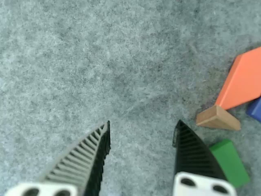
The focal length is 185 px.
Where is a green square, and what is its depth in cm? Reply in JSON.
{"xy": [230, 161], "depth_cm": 13.3}
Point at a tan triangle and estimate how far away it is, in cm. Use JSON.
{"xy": [217, 119], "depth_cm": 12.1}
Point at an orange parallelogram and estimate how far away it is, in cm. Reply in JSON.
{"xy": [245, 79], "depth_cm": 13.0}
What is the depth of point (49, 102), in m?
0.142
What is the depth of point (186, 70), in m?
0.141
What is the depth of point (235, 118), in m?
0.131
